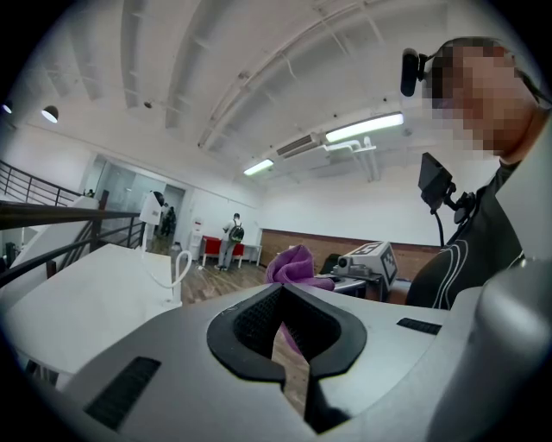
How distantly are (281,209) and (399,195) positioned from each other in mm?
3544

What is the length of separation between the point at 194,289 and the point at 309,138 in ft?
11.723

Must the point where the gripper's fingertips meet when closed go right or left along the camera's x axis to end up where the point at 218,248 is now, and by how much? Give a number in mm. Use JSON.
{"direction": "left", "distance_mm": 1875}

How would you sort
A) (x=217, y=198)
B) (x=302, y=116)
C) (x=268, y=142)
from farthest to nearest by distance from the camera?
(x=217, y=198) → (x=268, y=142) → (x=302, y=116)

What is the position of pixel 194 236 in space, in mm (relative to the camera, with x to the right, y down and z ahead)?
(-2698, 576, 3669)

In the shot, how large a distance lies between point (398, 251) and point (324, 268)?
1.721m

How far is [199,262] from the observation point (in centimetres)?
351.2

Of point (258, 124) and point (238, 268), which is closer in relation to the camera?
point (258, 124)

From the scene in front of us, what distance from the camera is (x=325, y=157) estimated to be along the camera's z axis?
239.8 cm

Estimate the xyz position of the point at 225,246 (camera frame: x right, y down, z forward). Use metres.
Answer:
(-1.582, 0.808, 3.585)

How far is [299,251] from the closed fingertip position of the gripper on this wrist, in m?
0.053

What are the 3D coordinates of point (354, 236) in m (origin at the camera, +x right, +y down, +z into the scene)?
(1.802, 0.444, 2.908)

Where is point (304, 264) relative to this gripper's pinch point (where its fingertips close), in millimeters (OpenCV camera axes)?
(21, 2, 41)

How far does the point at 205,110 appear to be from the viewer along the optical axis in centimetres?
237.8

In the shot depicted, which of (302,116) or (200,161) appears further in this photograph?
(200,161)

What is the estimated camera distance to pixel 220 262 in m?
3.516

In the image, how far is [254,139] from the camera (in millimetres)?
3210

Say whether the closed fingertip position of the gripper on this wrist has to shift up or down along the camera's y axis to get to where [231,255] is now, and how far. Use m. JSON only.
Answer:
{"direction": "down", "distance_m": 1.063}

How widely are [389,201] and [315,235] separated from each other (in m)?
2.088

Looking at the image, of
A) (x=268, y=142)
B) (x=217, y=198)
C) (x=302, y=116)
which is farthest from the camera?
(x=217, y=198)

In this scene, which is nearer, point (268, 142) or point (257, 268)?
point (268, 142)

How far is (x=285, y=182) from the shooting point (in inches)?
186.22

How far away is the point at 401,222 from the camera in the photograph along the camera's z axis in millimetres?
2226

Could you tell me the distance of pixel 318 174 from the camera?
3.844m

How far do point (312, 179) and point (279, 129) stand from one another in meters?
1.864

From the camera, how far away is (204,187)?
4.037m

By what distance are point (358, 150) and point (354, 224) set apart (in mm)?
1751
